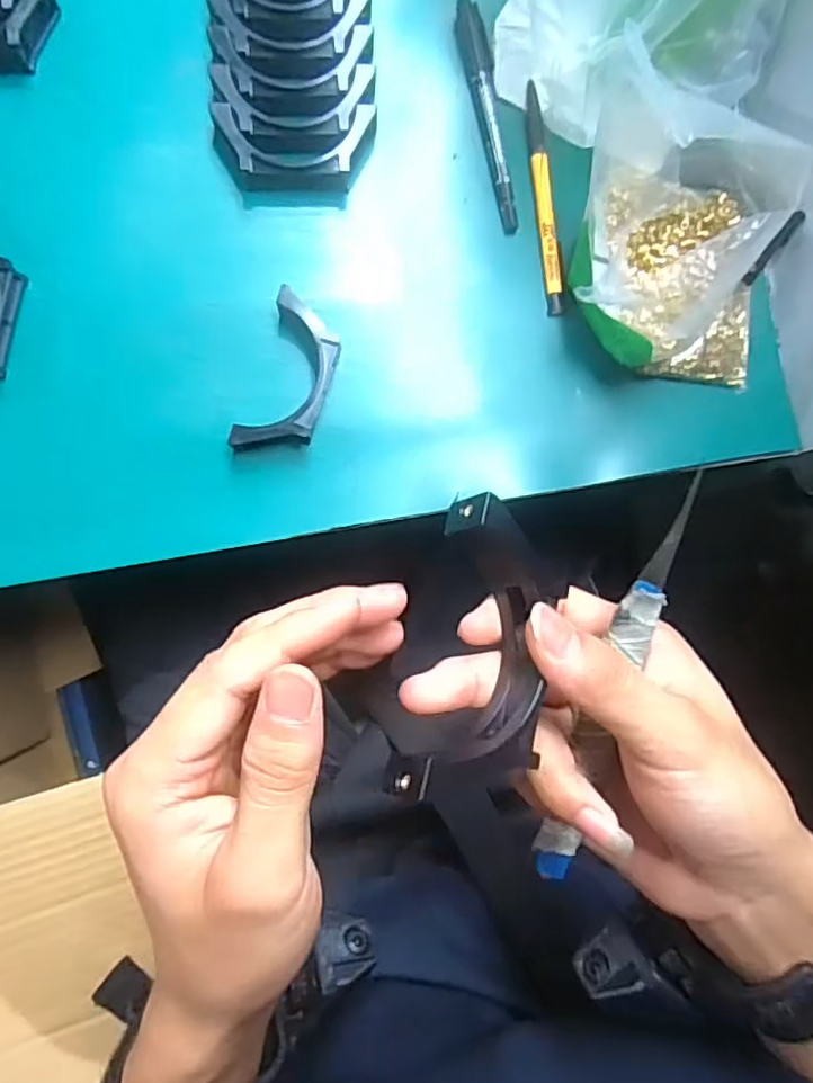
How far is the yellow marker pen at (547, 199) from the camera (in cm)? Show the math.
Edges: (529, 82), (557, 316)
True size across the line of sight ≈ 14.0 cm
Size in the image = √((557 − 529)² + (316 − 82)²) = 236 px
Focal length ≈ 690 px
Distance = focal length × true size ÷ size in the image = 690 × 14.0 ÷ 236 = 40.9 cm
